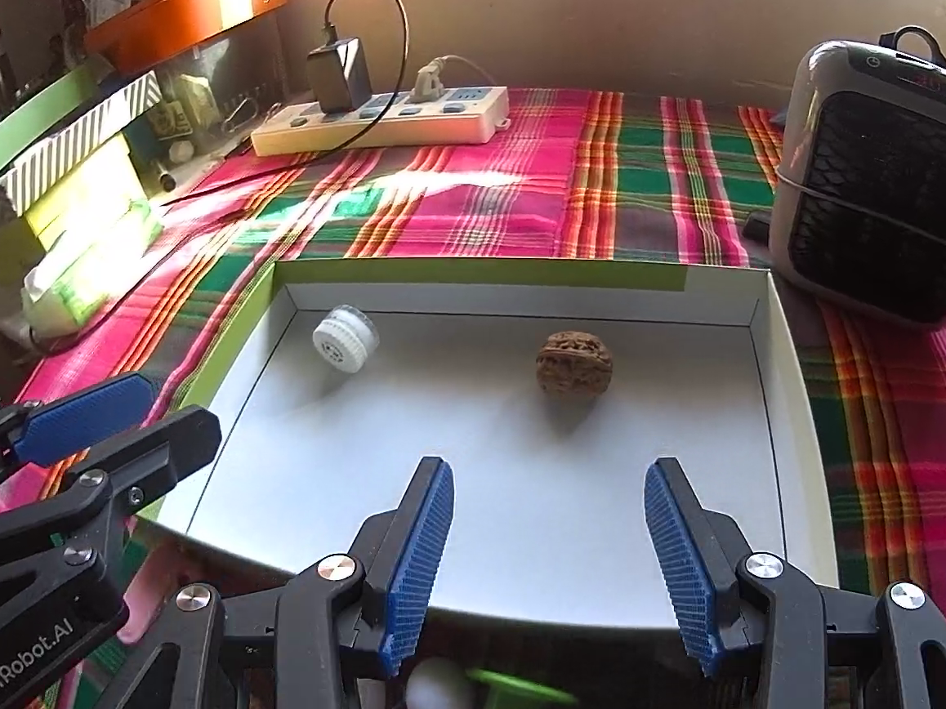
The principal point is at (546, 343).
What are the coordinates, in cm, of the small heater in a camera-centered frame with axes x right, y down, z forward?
(15.2, -7.7, 16.5)
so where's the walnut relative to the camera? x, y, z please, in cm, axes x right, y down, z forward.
(1.1, 0.8, 19.1)
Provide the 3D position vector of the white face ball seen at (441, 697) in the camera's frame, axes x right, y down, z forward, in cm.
(-2.8, 9.7, 11.2)
